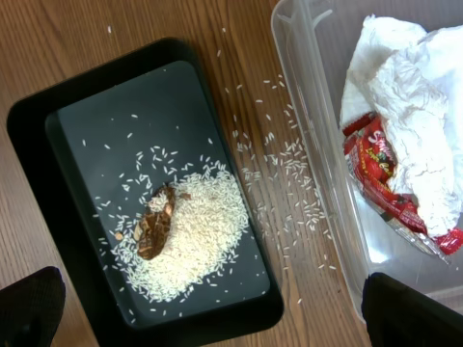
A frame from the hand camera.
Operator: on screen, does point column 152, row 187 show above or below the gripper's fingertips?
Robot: above
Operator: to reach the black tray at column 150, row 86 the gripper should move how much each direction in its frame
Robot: 62 mm left, 16 mm up, 236 mm forward
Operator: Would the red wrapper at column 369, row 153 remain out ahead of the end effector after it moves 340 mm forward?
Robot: nope
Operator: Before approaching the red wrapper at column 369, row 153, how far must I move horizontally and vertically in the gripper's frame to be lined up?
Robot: 134 mm right, 31 mm down
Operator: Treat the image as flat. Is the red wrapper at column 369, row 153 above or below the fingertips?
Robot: above
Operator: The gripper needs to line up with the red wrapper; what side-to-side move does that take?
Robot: 134 mm right
